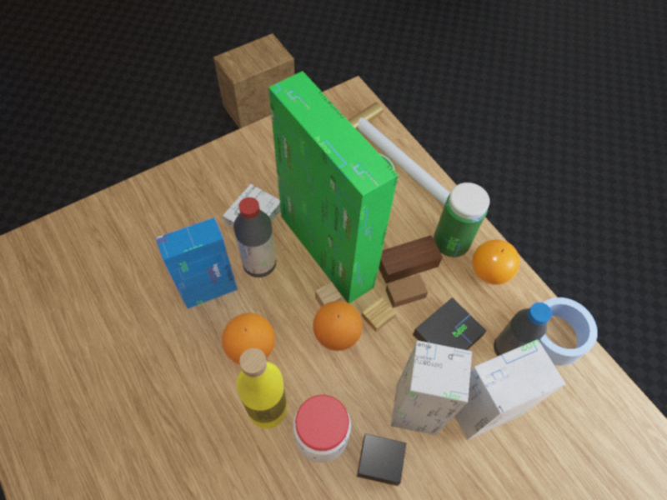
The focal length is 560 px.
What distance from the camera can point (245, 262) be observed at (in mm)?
918

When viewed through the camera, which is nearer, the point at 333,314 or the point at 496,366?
the point at 496,366

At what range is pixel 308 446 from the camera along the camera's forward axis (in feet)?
2.408

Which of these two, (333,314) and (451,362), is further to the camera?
(333,314)

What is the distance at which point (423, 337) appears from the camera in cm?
88.4

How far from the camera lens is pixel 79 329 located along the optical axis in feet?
2.958

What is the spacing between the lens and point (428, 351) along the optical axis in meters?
0.691

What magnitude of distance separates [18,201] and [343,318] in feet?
5.737

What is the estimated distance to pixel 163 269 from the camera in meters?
0.959

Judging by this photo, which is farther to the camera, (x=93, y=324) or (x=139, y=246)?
(x=139, y=246)

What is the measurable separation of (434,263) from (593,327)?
266mm

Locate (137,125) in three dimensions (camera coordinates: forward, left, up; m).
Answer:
(2.289, 0.803, 0.510)

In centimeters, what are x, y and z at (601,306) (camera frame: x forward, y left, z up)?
(195.2, -93.5, -19.6)

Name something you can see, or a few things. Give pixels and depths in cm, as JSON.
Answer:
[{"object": "box", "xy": [406, 291], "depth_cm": 92.4}, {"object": "bottle", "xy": [524, 328], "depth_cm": 79.9}, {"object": "block", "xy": [378, 314], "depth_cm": 91.0}]

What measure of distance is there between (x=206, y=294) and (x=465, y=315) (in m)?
0.421

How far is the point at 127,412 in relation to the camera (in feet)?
2.758

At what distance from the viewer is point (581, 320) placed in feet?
2.946

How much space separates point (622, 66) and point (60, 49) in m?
2.525
